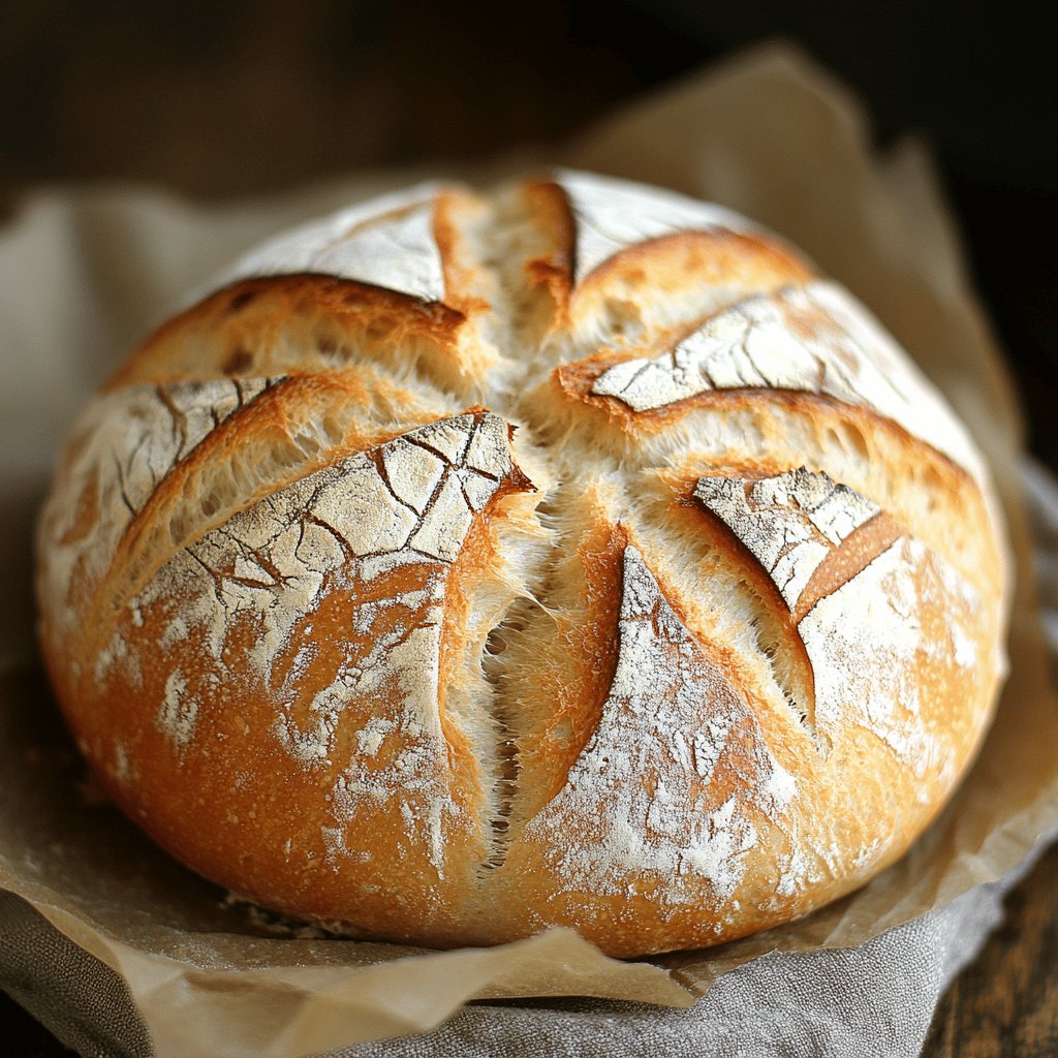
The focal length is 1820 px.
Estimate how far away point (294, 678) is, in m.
0.416
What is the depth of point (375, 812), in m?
0.412
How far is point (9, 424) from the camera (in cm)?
55.7
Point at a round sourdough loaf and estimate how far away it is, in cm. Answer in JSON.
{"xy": [527, 579], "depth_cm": 42.5}
